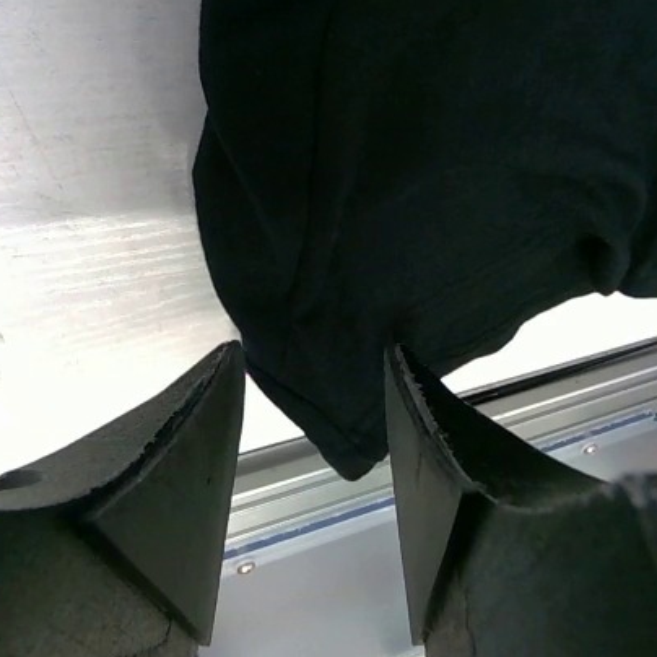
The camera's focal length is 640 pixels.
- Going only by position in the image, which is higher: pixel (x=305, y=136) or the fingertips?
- Pixel (x=305, y=136).
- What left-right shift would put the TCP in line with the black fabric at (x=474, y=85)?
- Right by 3.8 centimeters.
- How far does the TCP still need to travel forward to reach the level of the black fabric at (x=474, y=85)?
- About 5.6 centimeters.
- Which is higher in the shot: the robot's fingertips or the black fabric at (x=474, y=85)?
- The black fabric at (x=474, y=85).
